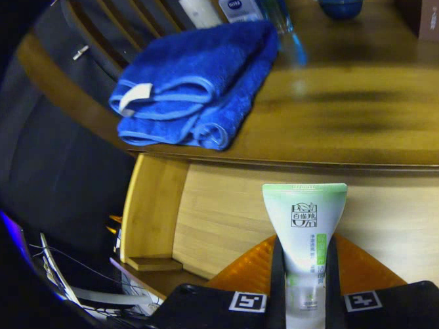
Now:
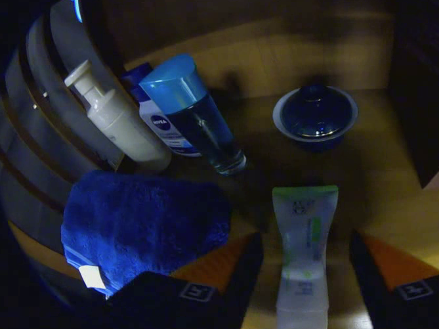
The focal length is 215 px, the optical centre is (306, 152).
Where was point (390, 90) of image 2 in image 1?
[396, 3]
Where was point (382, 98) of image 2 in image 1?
[392, 6]
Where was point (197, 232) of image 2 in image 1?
[260, 38]
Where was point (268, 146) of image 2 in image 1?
[308, 23]
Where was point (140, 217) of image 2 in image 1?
[218, 34]
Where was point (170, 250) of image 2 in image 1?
[239, 40]
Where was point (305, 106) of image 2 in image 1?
out of view
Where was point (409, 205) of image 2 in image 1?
[408, 47]
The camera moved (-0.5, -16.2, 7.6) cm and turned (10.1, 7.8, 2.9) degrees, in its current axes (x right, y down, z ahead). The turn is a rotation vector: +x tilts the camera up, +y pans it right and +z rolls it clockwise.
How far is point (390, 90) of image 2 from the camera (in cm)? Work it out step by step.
In image 1: (396, 3)
Lens distortion: too large to triangulate
Depth ≈ 24.8 cm
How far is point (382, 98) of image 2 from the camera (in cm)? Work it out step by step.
In image 1: (392, 6)
Lens distortion: too large to triangulate
Depth ≈ 25.1 cm
